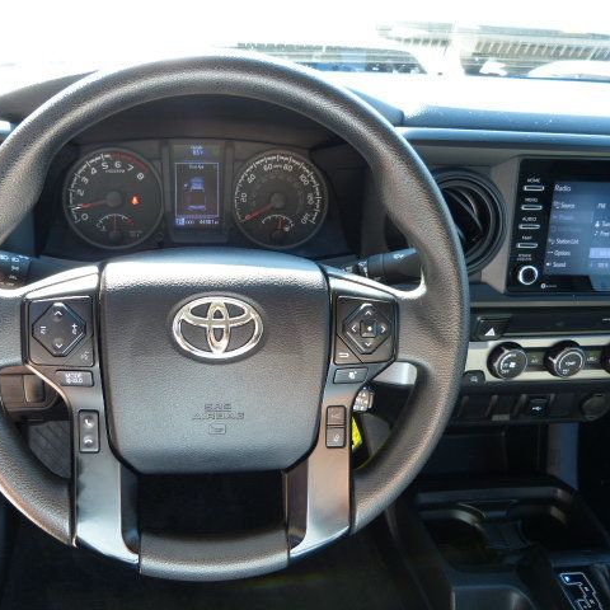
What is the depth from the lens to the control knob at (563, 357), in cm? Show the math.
Opposite edges: (545, 360), (585, 360)
True span across the view ≈ 3.9 cm
Span in pixels = 585 - 545 = 40 px
Focal length ≈ 590 px
Distance from the camera = focal length × true span / span in pixels = 590 × 3.9 / 40 = 57.5 cm
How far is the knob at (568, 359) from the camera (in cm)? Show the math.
Opposite edges: (546, 359), (585, 359)
True span across the view ≈ 3.8 cm
Span in pixels = 585 - 546 = 39 px
Distance from the camera = focal length × true span / span in pixels = 590 × 3.8 / 39 = 57.5 cm
